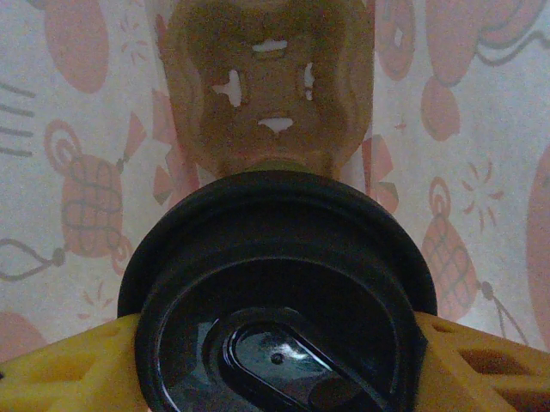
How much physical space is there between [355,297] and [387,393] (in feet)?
0.091

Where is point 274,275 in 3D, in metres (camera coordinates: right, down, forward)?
(0.001, 0.015, 0.074)

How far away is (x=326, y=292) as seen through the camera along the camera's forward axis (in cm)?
7.5

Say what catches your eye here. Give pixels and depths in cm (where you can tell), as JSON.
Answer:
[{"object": "paper bag", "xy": [69, 171]}, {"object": "takeout coffee", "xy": [275, 300], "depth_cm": 7.5}]

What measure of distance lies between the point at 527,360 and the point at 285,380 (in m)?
0.051

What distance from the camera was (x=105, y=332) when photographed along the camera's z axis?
3.14 inches

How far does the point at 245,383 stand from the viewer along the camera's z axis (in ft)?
0.271

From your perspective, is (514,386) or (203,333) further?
(203,333)

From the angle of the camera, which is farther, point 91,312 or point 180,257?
point 91,312

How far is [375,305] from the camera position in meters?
0.074

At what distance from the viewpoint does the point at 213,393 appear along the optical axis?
0.271 feet

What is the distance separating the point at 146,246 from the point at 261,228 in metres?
0.031

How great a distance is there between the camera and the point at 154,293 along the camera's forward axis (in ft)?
0.234

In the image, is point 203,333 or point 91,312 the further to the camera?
point 91,312

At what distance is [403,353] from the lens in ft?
0.256

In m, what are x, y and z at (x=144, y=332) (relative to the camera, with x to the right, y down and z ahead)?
(-0.028, 0.028, 0.075)

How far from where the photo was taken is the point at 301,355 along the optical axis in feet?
0.260
